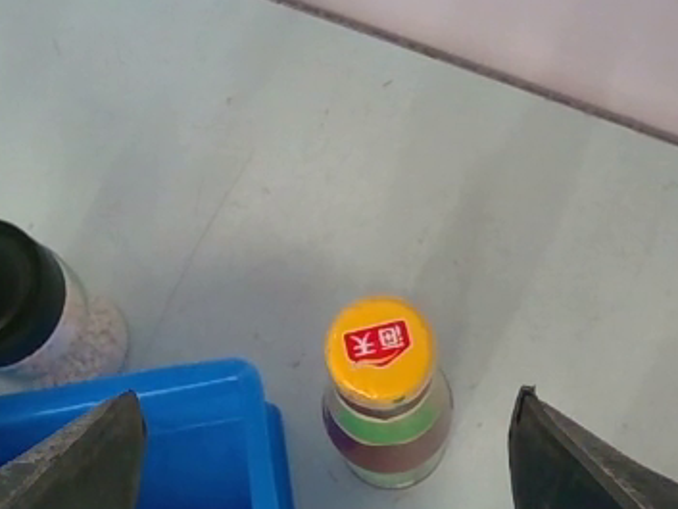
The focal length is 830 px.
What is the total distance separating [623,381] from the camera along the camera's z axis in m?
0.42

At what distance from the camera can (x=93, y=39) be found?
0.52 m

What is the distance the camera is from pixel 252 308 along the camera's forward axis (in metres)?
0.45

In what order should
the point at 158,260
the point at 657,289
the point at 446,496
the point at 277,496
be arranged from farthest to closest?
1. the point at 158,260
2. the point at 657,289
3. the point at 446,496
4. the point at 277,496

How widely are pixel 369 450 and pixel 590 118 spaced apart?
26.0 cm

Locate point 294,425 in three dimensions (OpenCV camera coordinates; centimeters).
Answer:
(-2.3, 8.9, 42.6)

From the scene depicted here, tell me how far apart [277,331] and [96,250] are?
116 mm

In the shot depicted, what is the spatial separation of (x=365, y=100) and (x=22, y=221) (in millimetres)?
212

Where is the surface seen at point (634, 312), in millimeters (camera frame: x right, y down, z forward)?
(155, 31, 433)

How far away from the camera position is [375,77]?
19.47 inches

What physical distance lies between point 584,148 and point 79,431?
15.72 inches

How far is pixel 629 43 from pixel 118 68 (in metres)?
0.29

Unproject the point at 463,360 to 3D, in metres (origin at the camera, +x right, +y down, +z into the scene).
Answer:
(0.065, 0.056, 0.431)

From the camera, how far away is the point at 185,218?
1.554ft

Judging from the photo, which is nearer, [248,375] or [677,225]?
[248,375]

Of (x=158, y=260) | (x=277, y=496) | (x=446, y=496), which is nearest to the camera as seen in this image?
(x=277, y=496)

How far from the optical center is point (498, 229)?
455mm

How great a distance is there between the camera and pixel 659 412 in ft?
1.36

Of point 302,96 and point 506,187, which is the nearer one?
point 506,187

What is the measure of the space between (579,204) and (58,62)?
32.3 cm

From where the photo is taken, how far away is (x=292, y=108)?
49.3 cm

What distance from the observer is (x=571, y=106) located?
49.1 centimetres

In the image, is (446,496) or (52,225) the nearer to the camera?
(446,496)
